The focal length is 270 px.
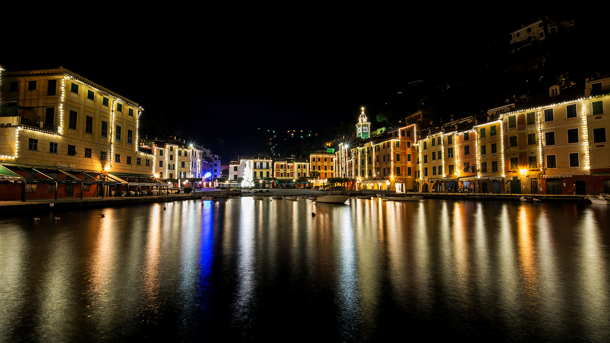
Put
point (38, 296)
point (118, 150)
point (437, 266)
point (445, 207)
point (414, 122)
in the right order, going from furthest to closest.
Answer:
point (414, 122)
point (118, 150)
point (445, 207)
point (437, 266)
point (38, 296)

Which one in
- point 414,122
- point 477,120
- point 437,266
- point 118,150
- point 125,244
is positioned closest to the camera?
point 437,266

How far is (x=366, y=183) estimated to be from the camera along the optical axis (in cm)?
6262

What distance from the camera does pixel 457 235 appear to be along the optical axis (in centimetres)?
1139

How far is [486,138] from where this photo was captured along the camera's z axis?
40.7 meters

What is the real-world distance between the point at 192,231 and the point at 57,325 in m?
9.09

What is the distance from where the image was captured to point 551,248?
8.98 meters

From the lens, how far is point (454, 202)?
32.1 metres

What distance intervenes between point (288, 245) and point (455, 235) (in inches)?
280

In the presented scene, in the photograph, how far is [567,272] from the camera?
6516mm

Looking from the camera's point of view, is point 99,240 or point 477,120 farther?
point 477,120

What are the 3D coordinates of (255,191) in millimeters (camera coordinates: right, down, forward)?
(-11994, 4749, 65562)

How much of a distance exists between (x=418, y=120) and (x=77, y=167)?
5921 cm

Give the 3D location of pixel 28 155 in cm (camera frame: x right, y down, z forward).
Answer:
(-2507, -146, 2467)

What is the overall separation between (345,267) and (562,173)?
39.5m

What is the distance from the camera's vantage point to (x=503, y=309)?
453 cm

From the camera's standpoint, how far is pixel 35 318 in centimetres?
418

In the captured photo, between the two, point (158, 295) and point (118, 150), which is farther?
point (118, 150)

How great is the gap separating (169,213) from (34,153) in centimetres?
1585

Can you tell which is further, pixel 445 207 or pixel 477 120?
pixel 477 120

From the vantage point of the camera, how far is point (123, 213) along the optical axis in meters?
20.2

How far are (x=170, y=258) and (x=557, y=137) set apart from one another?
43.5 m

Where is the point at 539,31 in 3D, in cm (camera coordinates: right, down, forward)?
(5601, -3357, 6506)
